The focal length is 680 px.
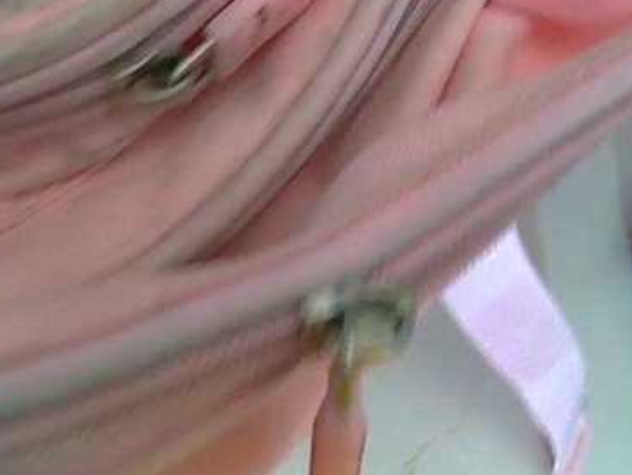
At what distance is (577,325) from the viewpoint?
0.819 feet

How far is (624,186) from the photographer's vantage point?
0.289 meters

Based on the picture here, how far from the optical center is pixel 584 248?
26.6 centimetres

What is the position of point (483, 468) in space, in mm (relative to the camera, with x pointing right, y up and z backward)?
(54, -74, -212)

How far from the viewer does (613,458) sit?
0.754 ft

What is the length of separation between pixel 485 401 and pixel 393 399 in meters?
0.034

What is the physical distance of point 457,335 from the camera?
0.755 ft

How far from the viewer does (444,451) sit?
0.210 m

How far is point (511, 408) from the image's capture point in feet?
0.738

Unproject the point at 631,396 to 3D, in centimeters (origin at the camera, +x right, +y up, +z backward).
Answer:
(11.5, -5.8, -24.3)

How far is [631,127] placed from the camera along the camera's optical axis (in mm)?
307

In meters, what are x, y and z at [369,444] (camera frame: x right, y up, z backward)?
(0.016, -0.063, -0.202)

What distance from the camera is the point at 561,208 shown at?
0.892ft
